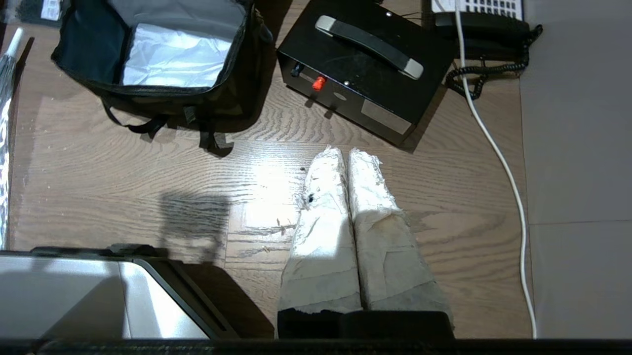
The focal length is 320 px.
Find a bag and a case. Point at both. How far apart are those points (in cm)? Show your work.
Bag: pixel (162, 101), depth ≈ 55.2 cm
Case: pixel (368, 74), depth ≈ 54.5 cm
Offset in the image plane ≈ 36.0 cm
Depth offset = 55.2 − 54.5 = 0.7 cm
Distance = √(offset in the image plane² + depth offset²) = √(36.0² + 0.7²) = 36.0 cm
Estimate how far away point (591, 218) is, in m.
0.49
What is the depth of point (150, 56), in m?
0.71
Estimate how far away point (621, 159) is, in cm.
44.6
